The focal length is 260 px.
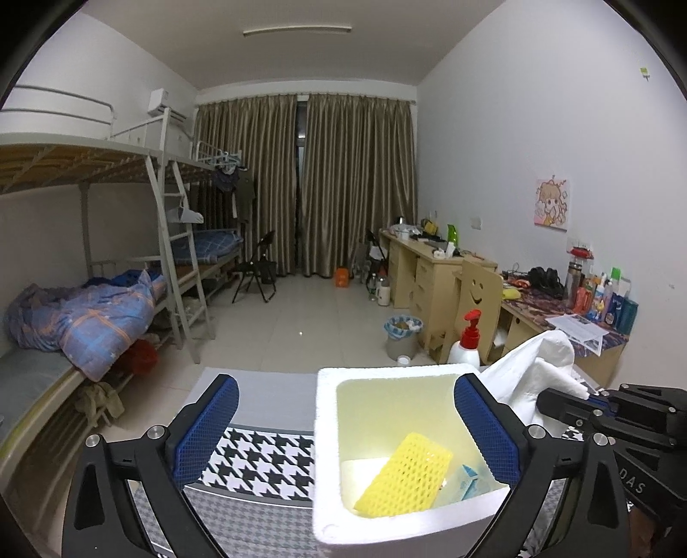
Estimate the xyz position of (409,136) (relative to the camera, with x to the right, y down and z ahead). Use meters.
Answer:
(0.917, -2.352, 3.224)

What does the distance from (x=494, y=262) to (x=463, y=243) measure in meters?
0.580

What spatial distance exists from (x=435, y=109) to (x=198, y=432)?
365.1 centimetres

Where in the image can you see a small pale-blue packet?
(470,483)

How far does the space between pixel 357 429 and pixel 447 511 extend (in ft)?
0.527

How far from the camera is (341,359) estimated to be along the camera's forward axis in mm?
1872

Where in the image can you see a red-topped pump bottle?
(468, 339)

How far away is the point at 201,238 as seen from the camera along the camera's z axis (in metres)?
3.017

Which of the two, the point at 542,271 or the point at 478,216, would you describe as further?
the point at 478,216

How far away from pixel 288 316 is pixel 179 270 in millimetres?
1152

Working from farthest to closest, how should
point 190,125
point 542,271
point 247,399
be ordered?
1. point 190,125
2. point 542,271
3. point 247,399

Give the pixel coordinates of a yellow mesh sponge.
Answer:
(406,474)

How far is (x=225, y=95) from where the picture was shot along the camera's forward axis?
109.12 inches

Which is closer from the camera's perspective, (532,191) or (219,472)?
(219,472)

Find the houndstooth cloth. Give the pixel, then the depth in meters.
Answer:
(266,464), 0.297 meters

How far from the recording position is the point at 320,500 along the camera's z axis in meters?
0.125

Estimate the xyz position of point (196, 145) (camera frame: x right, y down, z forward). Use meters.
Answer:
(-2.197, -2.260, 2.943)

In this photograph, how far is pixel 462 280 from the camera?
1301 mm

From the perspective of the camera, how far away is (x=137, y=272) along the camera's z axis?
1413 millimetres

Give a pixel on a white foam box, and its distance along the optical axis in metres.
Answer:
(331, 434), 0.180 metres

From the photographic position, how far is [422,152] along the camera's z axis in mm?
3133

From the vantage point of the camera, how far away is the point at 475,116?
178.0 centimetres
